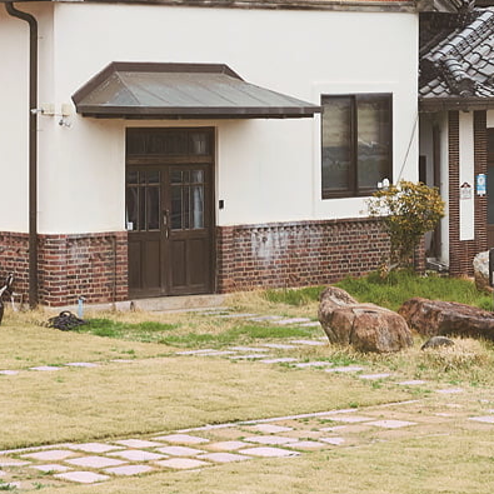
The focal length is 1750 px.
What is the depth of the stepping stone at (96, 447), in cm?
1245.3
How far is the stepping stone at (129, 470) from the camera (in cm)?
1171.9
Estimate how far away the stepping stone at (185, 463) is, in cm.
1192.2
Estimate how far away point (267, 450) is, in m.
12.367
